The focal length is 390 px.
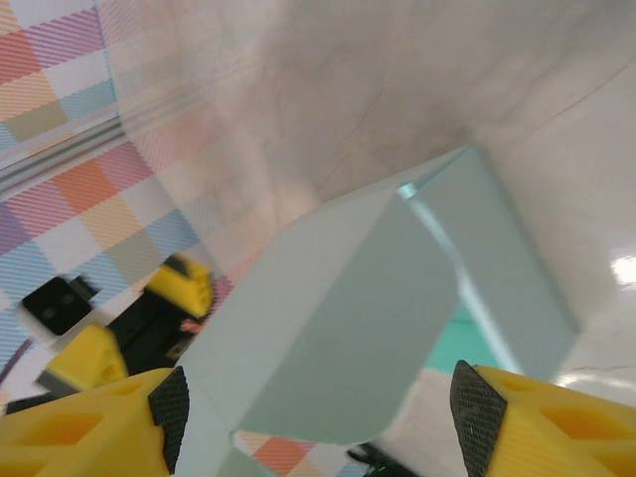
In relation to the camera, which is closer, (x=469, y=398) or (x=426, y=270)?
(x=469, y=398)

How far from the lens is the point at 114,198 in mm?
800

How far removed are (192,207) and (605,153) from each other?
2.046 ft

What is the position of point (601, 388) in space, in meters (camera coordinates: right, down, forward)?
(0.135, 0.069, 0.181)

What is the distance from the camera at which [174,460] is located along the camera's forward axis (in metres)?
0.087

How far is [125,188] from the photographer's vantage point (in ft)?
2.659

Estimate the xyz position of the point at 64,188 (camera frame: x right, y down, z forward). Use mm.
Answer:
(-494, -102, 767)

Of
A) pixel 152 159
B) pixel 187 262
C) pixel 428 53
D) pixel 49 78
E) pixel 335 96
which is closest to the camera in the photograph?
pixel 428 53

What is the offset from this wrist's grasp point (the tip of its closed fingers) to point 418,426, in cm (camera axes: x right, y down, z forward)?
(10.9, 16.1, 31.3)

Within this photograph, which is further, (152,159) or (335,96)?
(152,159)

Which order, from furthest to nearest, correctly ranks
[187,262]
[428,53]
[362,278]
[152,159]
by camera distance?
[152,159] → [187,262] → [428,53] → [362,278]

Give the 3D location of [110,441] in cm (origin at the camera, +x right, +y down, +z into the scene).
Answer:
(-3.2, 3.2, 6.1)

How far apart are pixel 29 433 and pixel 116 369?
217 millimetres

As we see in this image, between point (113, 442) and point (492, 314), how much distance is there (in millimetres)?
138

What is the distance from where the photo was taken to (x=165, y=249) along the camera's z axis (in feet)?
2.696

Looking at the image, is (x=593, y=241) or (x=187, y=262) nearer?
(x=593, y=241)

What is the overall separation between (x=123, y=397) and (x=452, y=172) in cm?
13.4

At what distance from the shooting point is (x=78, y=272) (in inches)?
29.69

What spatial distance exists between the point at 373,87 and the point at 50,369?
0.821 ft

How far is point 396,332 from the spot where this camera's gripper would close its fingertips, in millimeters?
43

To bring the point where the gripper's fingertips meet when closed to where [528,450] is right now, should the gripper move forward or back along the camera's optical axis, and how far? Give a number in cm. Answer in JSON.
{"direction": "back", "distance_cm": 3.2}

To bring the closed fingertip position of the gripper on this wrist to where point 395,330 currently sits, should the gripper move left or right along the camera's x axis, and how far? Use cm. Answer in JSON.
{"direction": "right", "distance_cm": 2.5}

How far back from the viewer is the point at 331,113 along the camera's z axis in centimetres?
22.3

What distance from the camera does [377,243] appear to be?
0.136 meters

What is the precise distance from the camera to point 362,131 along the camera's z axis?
210 mm

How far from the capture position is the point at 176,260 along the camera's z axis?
30.9cm

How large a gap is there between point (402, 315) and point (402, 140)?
9.6 cm
